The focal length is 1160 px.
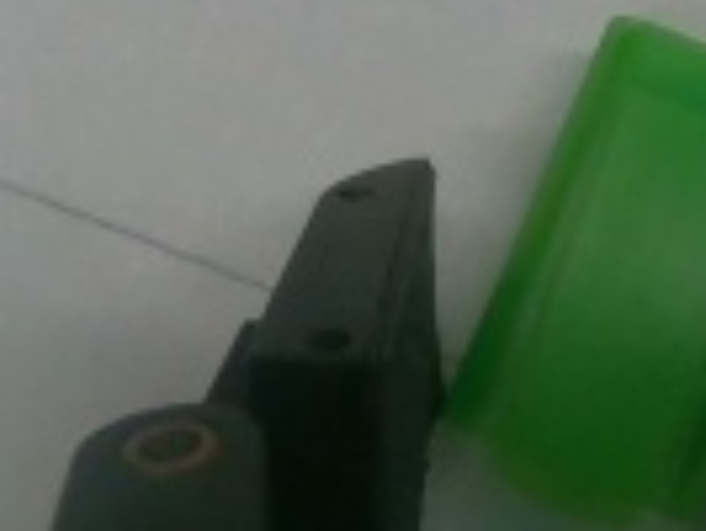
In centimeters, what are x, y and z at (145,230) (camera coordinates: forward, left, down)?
(11.5, 1.9, -0.4)

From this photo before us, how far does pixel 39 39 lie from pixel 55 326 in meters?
0.028

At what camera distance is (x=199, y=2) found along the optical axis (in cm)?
11.7

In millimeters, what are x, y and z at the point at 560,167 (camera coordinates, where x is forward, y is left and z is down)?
(96, -18, -8)

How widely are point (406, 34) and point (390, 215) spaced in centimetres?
3.1

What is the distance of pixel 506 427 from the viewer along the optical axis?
0.308 feet

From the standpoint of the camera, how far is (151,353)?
4.49 inches

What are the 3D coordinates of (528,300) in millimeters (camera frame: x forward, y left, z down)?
(94, -15, 3)

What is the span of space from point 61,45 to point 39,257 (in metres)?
0.021

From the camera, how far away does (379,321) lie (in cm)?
7.1

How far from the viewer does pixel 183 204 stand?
0.377ft

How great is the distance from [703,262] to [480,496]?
0.026 meters

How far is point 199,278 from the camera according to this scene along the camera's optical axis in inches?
4.49

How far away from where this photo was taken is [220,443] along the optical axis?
2.62 inches

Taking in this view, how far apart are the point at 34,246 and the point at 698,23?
2.67 inches

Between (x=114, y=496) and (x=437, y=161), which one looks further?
(x=437, y=161)

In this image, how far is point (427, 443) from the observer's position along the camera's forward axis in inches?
3.74

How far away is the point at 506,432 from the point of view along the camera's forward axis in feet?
0.307
